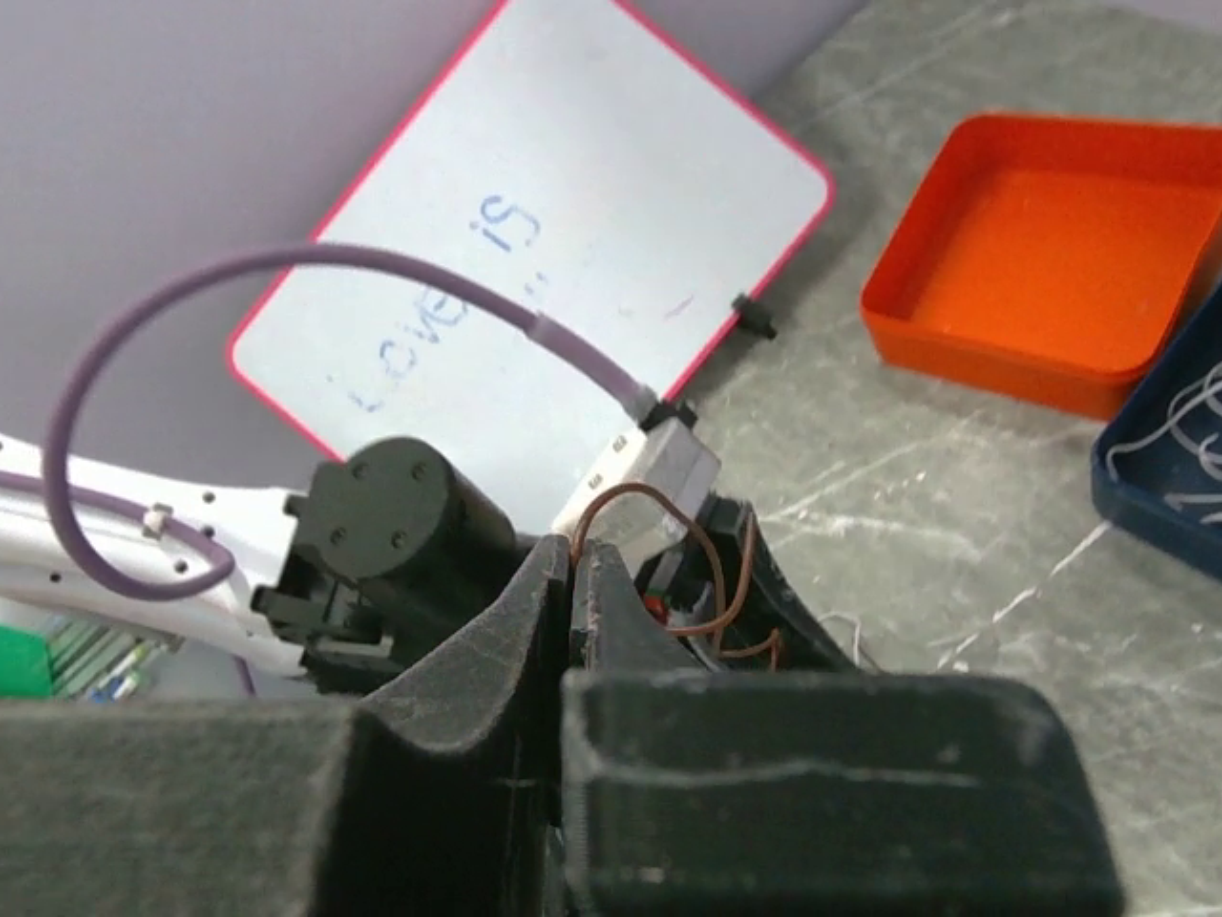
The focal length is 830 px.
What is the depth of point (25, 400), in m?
0.661
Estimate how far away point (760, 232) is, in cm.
63.9
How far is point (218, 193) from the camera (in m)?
0.635
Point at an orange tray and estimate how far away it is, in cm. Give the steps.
Location: (1056, 249)
Edges: (910, 206), (1209, 285)
Size in the image = sqrt((1209 - 910)^2 + (285 - 206)^2) = 309 px
Real size ≈ 19.3 cm
Depth = focal length * real size / size in the image = 830 * 19.3 / 309 = 51.8 cm
